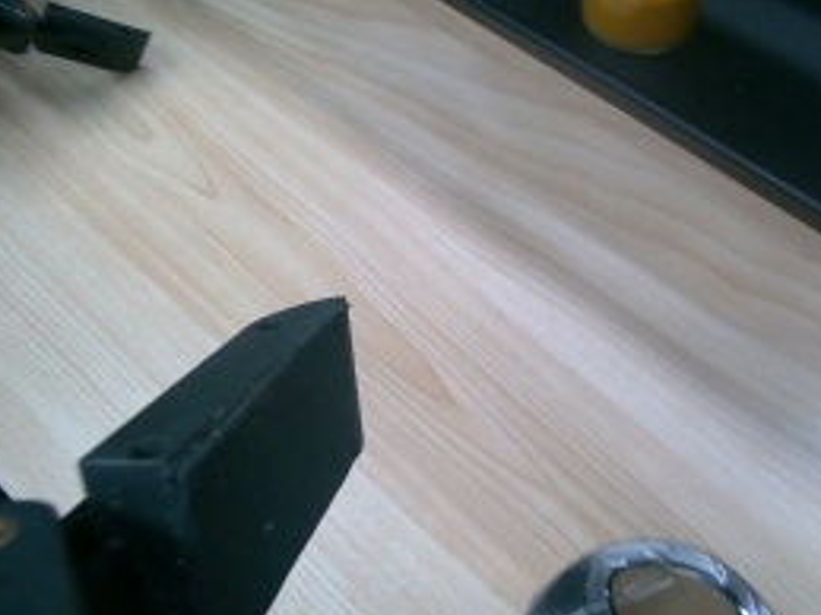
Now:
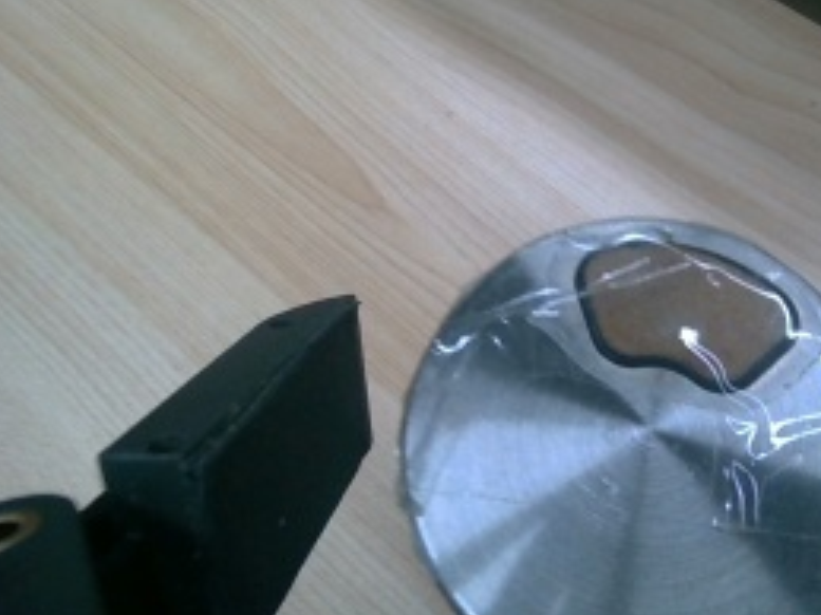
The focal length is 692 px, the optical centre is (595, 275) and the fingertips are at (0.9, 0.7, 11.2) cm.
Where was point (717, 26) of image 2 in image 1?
[717, 227]
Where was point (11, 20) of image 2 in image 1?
[151, 236]
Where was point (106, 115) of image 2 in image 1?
[225, 317]
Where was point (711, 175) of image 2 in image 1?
[713, 365]
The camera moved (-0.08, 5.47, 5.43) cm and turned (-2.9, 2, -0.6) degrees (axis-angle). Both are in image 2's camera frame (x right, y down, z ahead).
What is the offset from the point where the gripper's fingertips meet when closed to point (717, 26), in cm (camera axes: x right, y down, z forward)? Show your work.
Same point in image 1: (717, 227)
Lens distortion: small
Corrected for the turn = (717, 227) rotated by (2.9, -2, 0.6) degrees = (693, 193)
Parallax in y = 193 − 26 = 167 px
Pixels from centre = 193 − 275 = -82 px
Depth = (focal length × move down − pixels from centre × move ahead) / parallax = (692 × 5.47 − (-82) × 5.43) / 167 = (3785.24 − (-445.26)) / 167 = 4230.5 / 167 = 25.3 cm
Right of the camera = (x − centre x) × depth / focal length = (717 − 595) × 25.3 / 692 = 4.5 cm
Down from the camera = (y − centre y) × depth / focal length = (26 − 275) × 25.3 / 692 = -9.1 cm
Offset = (right, down, depth) − fingertips = (4.5, -9.1, 25.3) − (0.9, 0.7, 11.2) = (3.6, -9.8, 14.1) cm
Would closing now pinch that exact spot? no
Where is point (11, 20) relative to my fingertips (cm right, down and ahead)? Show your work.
Same point in image 1: (151, 236)
Lens distortion: small
Corrected for the turn = (151, 236) rotated by (2.9, -2, 0.6) degrees = (115, 194)
Parallax in y = 194 − 20 = 174 px
Pixels from centre = 194 − 275 = -81 px
Depth = (focal length × move down − pixels from centre × move ahead) / parallax = (692 × 5.47 − (-81) × 5.43) / 174 = (3785.24 − (-439.83)) / 174 = 4225.07 / 174 = 24.3 cm
Right of the camera ≈ -20.7 cm
Down from the camera ≈ -9.1 cm
Offset = (right, down, depth) − fingertips = (-20.7, -9.1, 24.3) − (0.9, 0.7, 11.2) = (-21.6, -9.8, 13.1) cm
Would closing now pinch that exact spot? no
